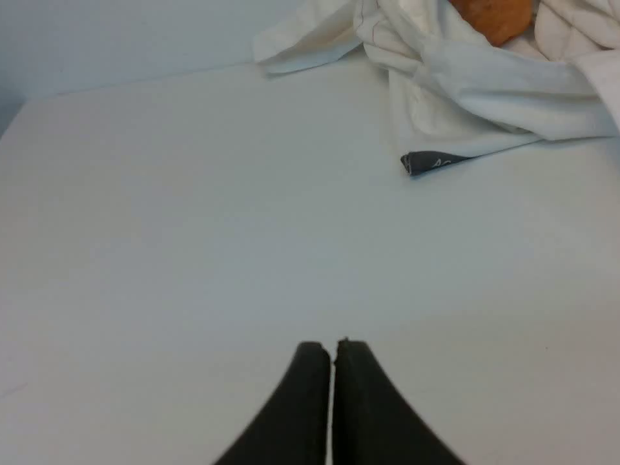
Query: how far apart the spot at (x=226, y=347) and the spot at (x=111, y=55)
In cm, please. Return JSON.
Result: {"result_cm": 37.3}
Query: For this image, determine the depth of the spot at (x=487, y=372). In cm, please. Return JSON.
Result: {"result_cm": 26.4}
Query: How far off is the spot at (x=208, y=349) from the spot at (x=541, y=340) in cm? Return JSON.
Result: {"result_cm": 16.5}
Query: Can you tell me whether the spot at (x=208, y=349) or the spot at (x=111, y=55) is closer to the camera? Return JSON.
Result: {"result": "spot at (x=208, y=349)"}
Query: Need depth of the spot at (x=472, y=255) from the camera. In cm, please. Return JSON.
Result: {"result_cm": 32.0}
